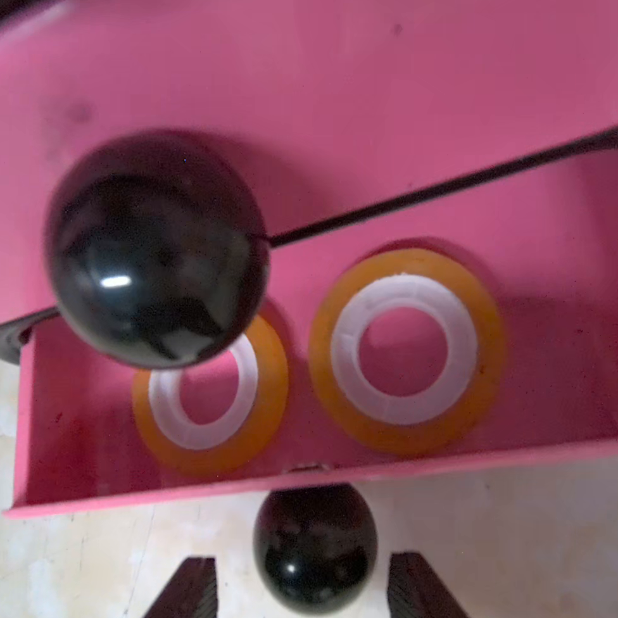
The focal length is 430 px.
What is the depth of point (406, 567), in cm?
9.3
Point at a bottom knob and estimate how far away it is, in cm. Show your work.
Location: (316, 552)
Opposite edges: (255, 558), (377, 544)
Size in pixels = sqrt((377 - 255)^2 + (558 - 544)^2) = 123 px
Actual size: about 3.2 cm
Distance from the camera = focal length * actual size / size in pixels = 430 * 3.2 / 123 = 11.2 cm
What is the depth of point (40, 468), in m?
0.134
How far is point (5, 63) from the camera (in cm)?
5.2
